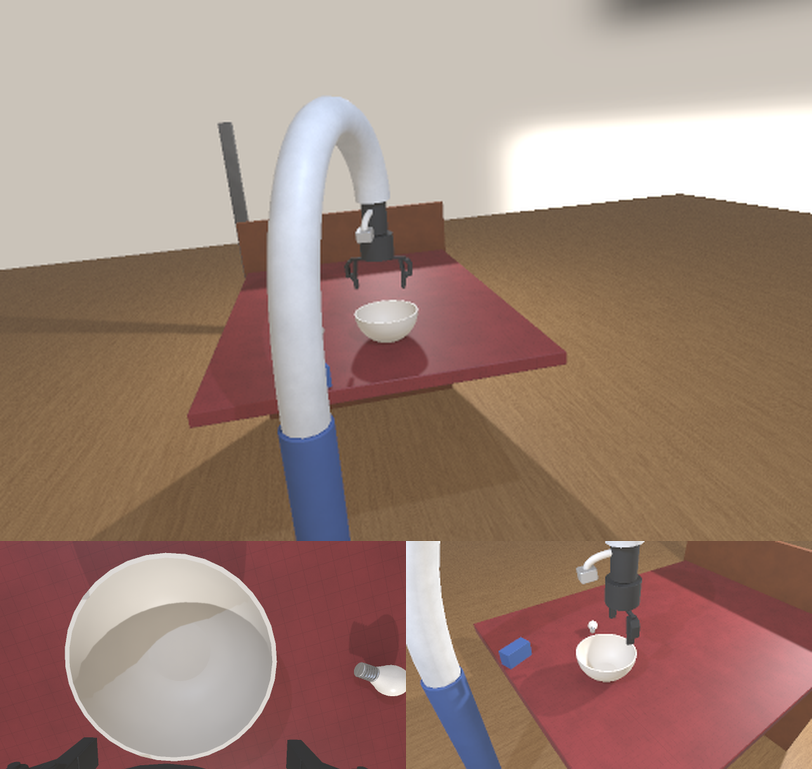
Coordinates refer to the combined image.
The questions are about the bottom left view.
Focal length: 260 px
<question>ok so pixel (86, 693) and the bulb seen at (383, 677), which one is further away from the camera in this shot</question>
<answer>the bulb seen at (383, 677)</answer>
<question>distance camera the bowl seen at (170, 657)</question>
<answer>about 23.7 cm</answer>
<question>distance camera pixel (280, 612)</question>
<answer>about 23.3 cm</answer>
